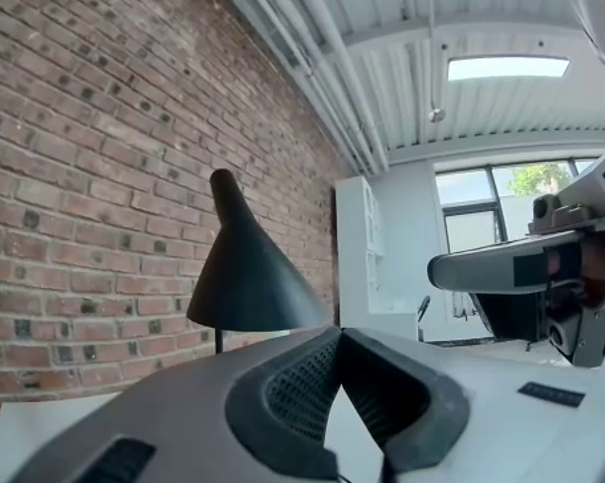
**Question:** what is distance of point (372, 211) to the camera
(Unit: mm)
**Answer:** approximately 1881 mm

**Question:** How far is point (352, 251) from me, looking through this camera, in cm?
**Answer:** approximately 162.0 cm

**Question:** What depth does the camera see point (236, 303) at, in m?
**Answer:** approximately 0.160 m

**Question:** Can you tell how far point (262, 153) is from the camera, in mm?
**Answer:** approximately 1011 mm

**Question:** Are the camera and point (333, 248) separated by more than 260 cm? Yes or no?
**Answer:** no

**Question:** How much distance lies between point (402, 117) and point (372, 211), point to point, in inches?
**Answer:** approximately 56.2 in

